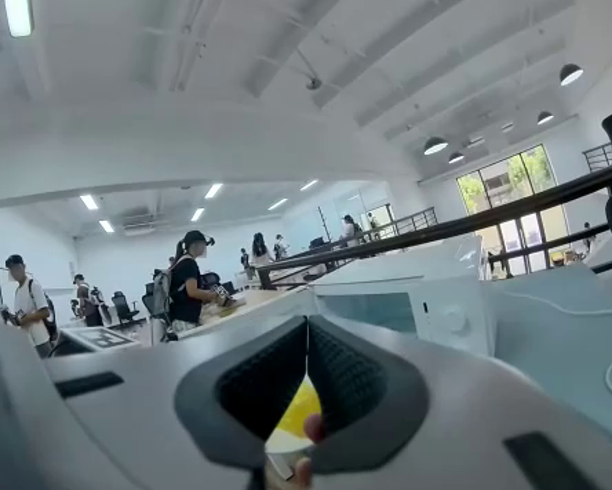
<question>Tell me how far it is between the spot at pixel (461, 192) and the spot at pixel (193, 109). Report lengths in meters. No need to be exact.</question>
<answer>6.3 m</answer>
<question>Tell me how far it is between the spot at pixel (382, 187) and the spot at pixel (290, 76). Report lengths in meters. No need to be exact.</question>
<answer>3.4 m</answer>
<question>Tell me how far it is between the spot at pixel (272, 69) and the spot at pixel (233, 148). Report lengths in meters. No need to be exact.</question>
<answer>1.3 m</answer>
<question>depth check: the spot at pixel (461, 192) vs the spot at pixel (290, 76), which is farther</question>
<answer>The spot at pixel (461, 192)</answer>
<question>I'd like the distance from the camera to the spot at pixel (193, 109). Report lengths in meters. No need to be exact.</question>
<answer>2.3 m</answer>
